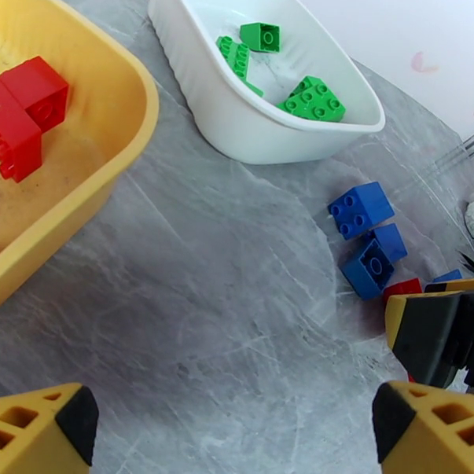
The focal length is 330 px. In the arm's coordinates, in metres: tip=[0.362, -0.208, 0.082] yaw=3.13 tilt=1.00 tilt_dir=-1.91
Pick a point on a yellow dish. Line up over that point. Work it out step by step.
Yellow dish: at (13, 27)
Going straight down, the gripper lands at: (172, 396)
Error right in the picture ≈ -0.163 m
Error up in the picture ≈ 0.215 m
Picture right, in the arm's axes = (cos(yaw), sin(yaw)) = (cos(3.13), sin(3.13)) = (-1.000, 0.012)
Picture up, in the arm's axes = (-sin(yaw), cos(yaw)) = (-0.012, -1.000)
Move = error right × picture right + error up × picture up = -0.163 × (-1.000, 0.012) + 0.215 × (-0.012, -1.000) = (0.160, -0.217) m
Target = tip + move = (0.362, -0.208) + (0.160, -0.217) = (0.522, -0.425) m
Length of the move = √(0.160² + (-0.217)²) = 0.270 m
Already lined up (within 0.02 m)? 0.270 ≥ 0.02, so no
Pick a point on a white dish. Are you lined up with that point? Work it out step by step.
White dish: at (240, 123)
Going straight down, the gripper lands at: (172, 396)
Error right in the picture ≈ 0.017 m
Error up in the picture ≈ 0.149 m
Picture right, in the arm's axes = (cos(yaw), sin(yaw)) = (cos(3.13), sin(3.13)) = (-1.000, 0.012)
Picture up, in the arm's axes = (-sin(yaw), cos(yaw)) = (-0.012, -1.000)
Move = error right × picture right + error up × picture up = 0.017 × (-1.000, 0.012) + 0.149 × (-0.012, -1.000) = (-0.019, -0.149) m
Target = tip + move = (0.362, -0.208) + (-0.019, -0.149) = (0.343, -0.357) m
Length of the move = √((-0.019)² + (-0.149)²) = 0.150 m
Lined up (within 0.02 m)? 0.150 ≥ 0.02, so no
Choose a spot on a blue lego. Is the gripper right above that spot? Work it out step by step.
Blue lego: at (362, 207)
Going straight down, the gripper lands at: (172, 396)
Error right in the picture ≈ 0.125 m
Error up in the picture ≈ 0.127 m
Picture right, in the arm's axes = (cos(yaw), sin(yaw)) = (cos(3.13), sin(3.13)) = (-1.000, 0.012)
Picture up, in the arm's axes = (-sin(yaw), cos(yaw)) = (-0.012, -1.000)
Move = error right × picture right + error up × picture up = 0.125 × (-1.000, 0.012) + 0.127 × (-0.012, -1.000) = (-0.127, -0.126) m
Target = tip + move = (0.362, -0.208) + (-0.127, -0.126) = (0.235, -0.334) m
Length of the move = √((-0.127)² + (-0.126)²) = 0.179 m
Lined up (within 0.02 m)? 0.179 ≥ 0.02, so no
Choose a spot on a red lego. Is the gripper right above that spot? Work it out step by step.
Red lego: at (33, 82)
Going straight down, the gripper lands at: (172, 396)
Error right in the picture ≈ -0.110 m
Error up in the picture ≈ 0.146 m
Picture right, in the arm's axes = (cos(yaw), sin(yaw)) = (cos(3.13), sin(3.13)) = (-1.000, 0.012)
Picture up, in the arm's axes = (-sin(yaw), cos(yaw)) = (-0.012, -1.000)
Move = error right × picture right + error up × picture up = -0.110 × (-1.000, 0.012) + 0.146 × (-0.012, -1.000) = (0.108, -0.147) m
Target = tip + move = (0.362, -0.208) + (0.108, -0.147) = (0.470, -0.355) m
Length of the move = √(0.108² + (-0.147)²) = 0.182 m
Lined up (within 0.02 m)? 0.182 ≥ 0.02, so no
